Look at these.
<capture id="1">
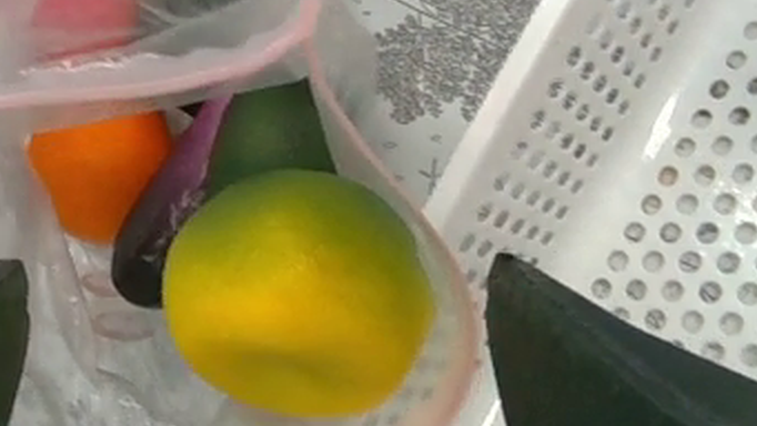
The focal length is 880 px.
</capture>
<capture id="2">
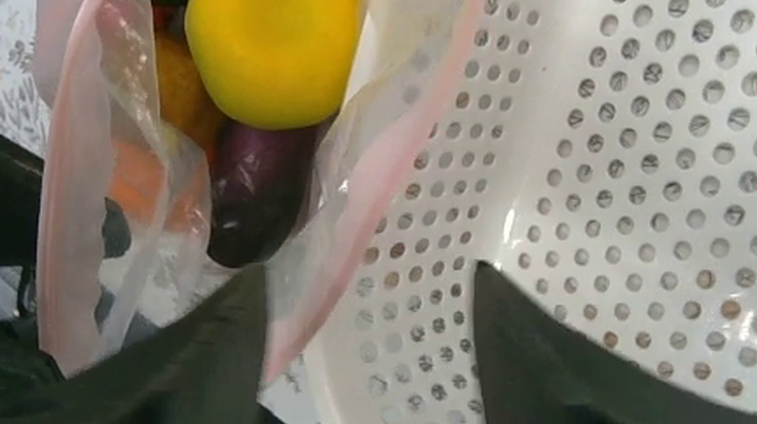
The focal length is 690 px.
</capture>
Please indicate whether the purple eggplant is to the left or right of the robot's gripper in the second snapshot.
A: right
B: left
B
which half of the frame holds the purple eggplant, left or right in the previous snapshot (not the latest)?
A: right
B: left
B
